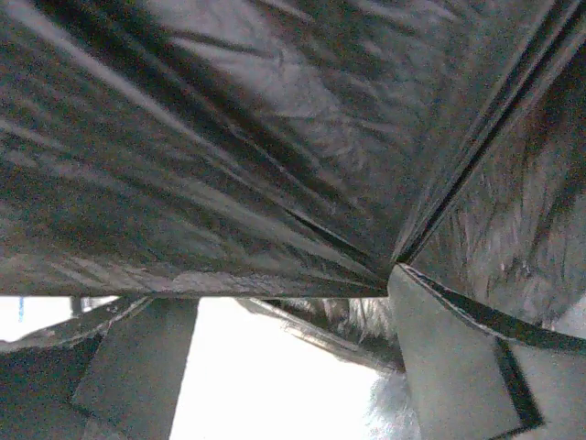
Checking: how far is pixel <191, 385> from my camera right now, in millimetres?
Approximately 282 mm.
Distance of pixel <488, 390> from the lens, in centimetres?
7.3 cm, roughly.
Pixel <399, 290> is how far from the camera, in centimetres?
Pixel <399, 290> sits about 13.6 cm away.
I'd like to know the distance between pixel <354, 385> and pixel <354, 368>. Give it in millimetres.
Straight line: 11 mm.
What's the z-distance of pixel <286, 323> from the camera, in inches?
I'd estimate 10.7 in.
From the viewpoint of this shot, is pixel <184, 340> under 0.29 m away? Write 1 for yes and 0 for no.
1
